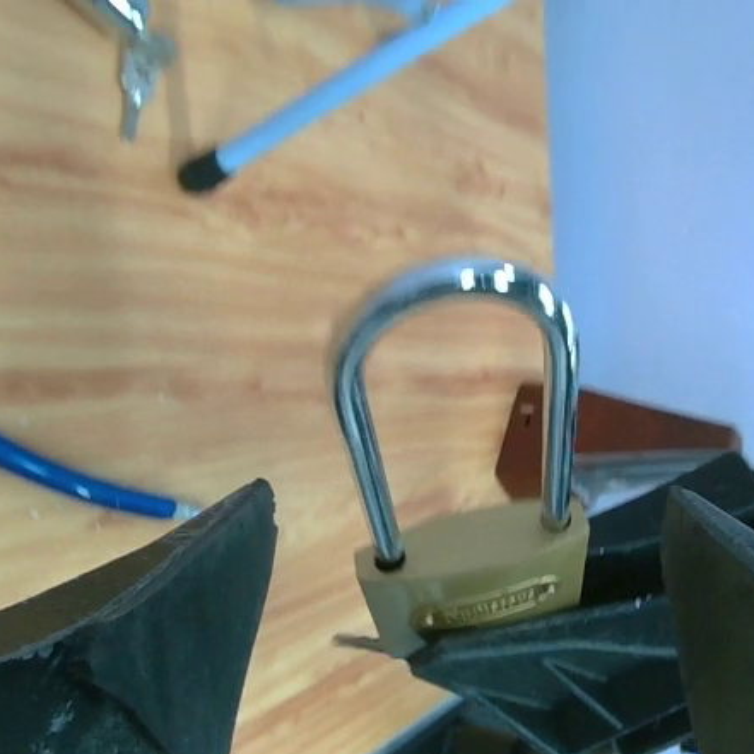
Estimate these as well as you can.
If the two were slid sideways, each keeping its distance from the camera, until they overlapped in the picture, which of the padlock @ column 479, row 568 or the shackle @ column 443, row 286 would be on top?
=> the shackle
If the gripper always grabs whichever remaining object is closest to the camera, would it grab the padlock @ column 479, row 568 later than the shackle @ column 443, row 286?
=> yes
